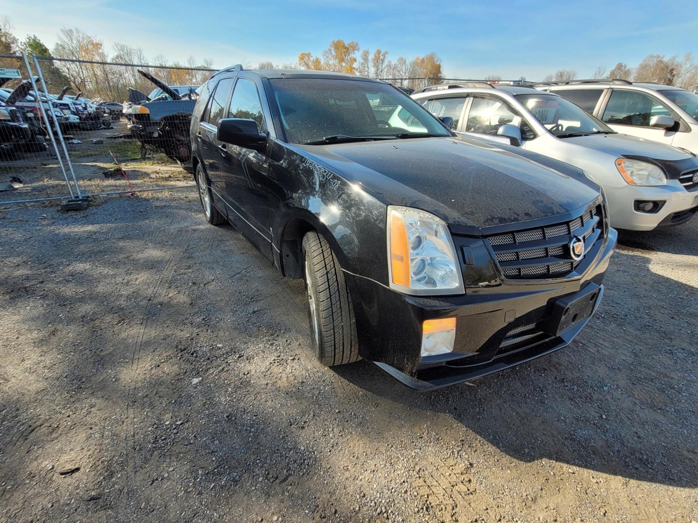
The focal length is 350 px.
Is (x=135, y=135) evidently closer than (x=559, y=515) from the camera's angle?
No

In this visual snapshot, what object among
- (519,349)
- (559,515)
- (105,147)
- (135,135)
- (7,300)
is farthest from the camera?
(105,147)

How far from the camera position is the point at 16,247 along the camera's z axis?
4.11 meters

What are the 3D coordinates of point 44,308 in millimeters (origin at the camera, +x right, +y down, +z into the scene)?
(-2488, 387, 2893)

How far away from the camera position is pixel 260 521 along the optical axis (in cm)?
143

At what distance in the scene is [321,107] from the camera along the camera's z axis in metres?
2.72

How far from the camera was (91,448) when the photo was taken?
67.8 inches

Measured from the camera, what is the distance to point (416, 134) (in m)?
2.93

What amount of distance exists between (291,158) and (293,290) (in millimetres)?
1333

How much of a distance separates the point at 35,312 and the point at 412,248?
10.2ft

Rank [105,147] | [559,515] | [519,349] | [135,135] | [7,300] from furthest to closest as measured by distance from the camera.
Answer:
1. [105,147]
2. [135,135]
3. [7,300]
4. [519,349]
5. [559,515]

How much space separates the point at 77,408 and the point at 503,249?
2.38 metres

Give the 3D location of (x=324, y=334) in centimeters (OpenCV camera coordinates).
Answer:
(-14, 41, 198)

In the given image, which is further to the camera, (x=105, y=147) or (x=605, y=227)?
(x=105, y=147)

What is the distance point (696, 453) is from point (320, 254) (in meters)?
2.12

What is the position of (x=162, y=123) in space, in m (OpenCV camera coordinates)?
(-3.95, -2.93, 7.48)

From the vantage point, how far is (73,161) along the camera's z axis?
9.55 meters

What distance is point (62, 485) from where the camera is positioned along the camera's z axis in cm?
155

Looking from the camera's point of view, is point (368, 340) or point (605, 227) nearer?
point (368, 340)

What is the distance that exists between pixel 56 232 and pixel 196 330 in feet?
11.4

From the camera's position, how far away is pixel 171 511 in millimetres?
1454

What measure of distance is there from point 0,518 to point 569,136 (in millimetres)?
5965

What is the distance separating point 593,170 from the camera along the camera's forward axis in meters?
4.16
